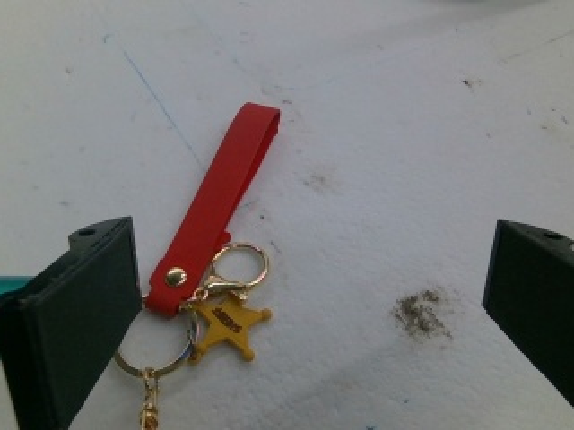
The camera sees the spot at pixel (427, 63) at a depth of 25.1 centimetres.
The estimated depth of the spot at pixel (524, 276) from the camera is 8.8 centimetres.
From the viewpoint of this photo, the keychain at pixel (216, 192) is 16.7 centimetres away.
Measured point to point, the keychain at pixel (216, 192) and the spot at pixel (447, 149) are 12.7 centimetres apart.
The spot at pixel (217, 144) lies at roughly 19.6 centimetres from the camera.
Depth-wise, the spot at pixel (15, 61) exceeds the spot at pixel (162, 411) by 8.2 centimetres.
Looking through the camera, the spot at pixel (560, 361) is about 7.8 centimetres away.
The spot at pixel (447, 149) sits 21.2 centimetres from the camera.
